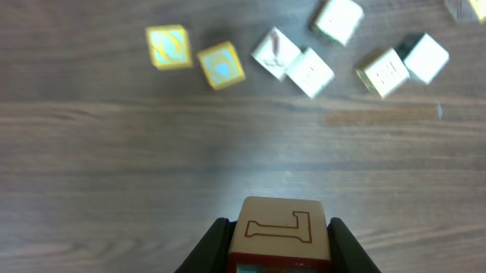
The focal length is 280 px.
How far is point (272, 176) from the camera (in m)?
0.298
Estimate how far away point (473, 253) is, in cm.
35.1
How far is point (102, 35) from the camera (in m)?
0.243
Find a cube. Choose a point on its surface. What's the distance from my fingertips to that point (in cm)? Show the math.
Where the fingertips would meet: pixel (268, 234), depth ≈ 9.5 cm
Cube: pixel (218, 59), depth ≈ 22.5 cm
Forward = object depth − fingertip depth = 22.5 − 9.5 = 13.0 cm
Right of the fingertips ≈ -4.2 cm
Down from the fingertips ≈ -9.8 cm
Straight-line distance = √(forward² + right² + down²) = √(13.0² + (-4.2)² + (-9.8)²) = 16.8 cm
